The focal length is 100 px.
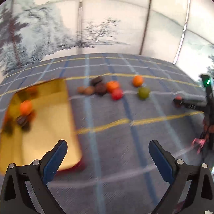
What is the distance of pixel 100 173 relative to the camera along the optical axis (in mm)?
146

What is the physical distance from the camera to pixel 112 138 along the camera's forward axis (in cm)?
19.7

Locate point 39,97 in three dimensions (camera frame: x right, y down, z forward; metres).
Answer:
(-0.209, -0.033, 0.263)

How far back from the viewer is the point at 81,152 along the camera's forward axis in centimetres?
17.5

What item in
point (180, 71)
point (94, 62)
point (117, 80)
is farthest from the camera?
point (180, 71)

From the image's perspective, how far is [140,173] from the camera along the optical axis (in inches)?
5.91

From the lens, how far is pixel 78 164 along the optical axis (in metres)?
0.125

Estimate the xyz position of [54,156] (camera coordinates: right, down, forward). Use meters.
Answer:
(-0.046, 0.043, 0.072)

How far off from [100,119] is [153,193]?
7.79 inches

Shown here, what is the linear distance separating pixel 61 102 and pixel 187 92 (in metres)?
0.519

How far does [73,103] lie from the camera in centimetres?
26.1

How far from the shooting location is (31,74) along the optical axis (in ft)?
1.250

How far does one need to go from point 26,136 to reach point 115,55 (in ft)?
1.990

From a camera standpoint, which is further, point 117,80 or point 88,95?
point 117,80

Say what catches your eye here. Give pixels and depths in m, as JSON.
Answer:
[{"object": "plaid tablecloth", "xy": [117, 115], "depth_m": 0.242}, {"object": "gold tray", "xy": [46, 131], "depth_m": 0.197}, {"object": "dark fruit", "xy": [22, 120], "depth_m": 0.181}, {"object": "green apple", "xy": [143, 93], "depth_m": 0.274}]

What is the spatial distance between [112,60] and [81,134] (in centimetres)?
42.7

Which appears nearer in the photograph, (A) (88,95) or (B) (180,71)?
(A) (88,95)

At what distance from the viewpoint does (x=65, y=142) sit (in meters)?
0.095
